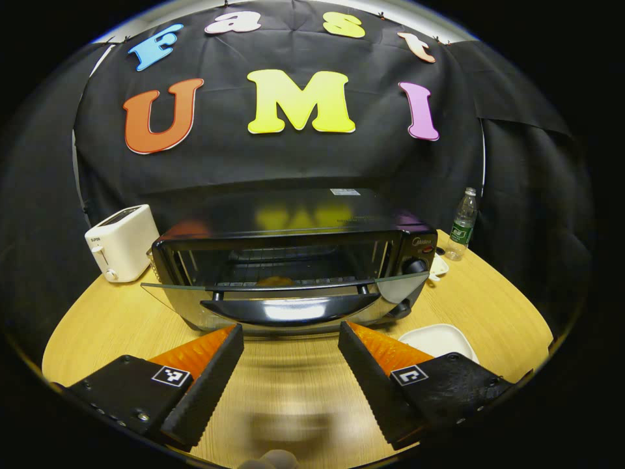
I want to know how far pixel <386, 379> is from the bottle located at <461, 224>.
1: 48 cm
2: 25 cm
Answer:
1
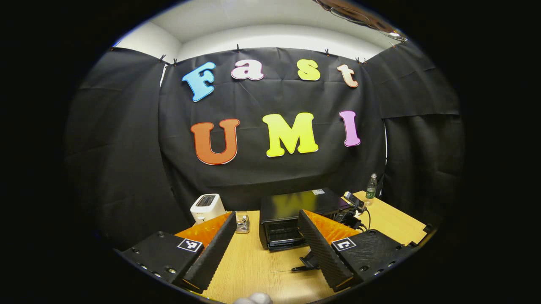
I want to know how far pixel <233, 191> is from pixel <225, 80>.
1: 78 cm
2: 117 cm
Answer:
1
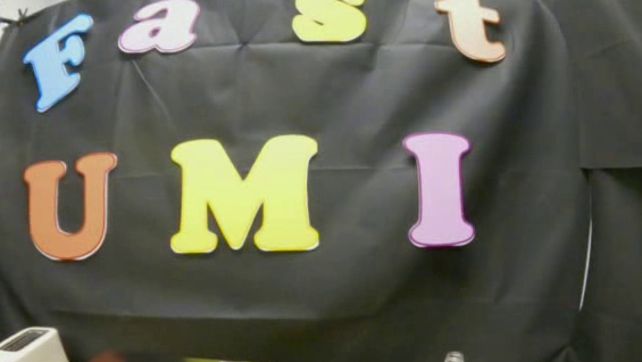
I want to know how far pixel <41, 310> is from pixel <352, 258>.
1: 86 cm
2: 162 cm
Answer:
1
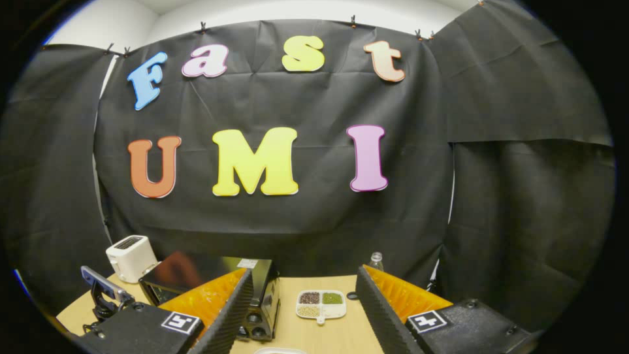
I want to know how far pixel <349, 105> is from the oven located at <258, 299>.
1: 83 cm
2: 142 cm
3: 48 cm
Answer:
1
